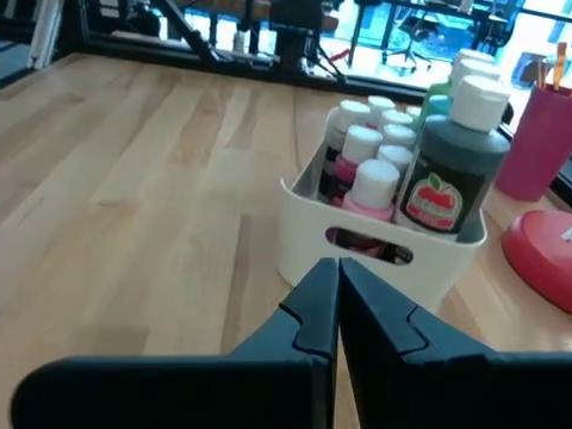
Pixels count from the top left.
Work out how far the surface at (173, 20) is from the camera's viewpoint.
64.5 cm.
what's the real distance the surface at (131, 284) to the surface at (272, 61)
54.2 cm.
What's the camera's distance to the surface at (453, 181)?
21.2 cm.
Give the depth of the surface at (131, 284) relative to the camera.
27.3 cm.
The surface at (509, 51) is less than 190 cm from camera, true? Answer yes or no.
No.
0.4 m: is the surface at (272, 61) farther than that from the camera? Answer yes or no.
Yes.
